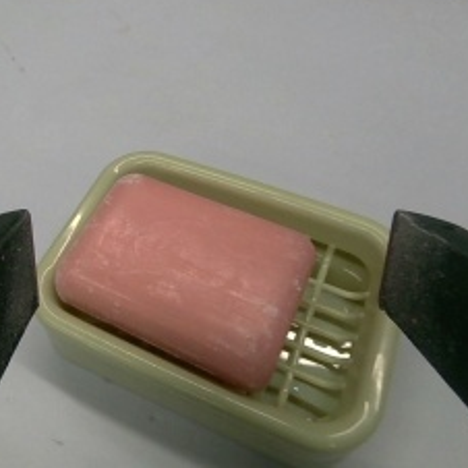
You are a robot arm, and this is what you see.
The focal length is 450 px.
- What does the pink soap bar measure lengthwise?
- 74 mm
- The pink soap bar: how wide?
- 51 mm
- Depth reading at the pink soap bar?
- 144 mm
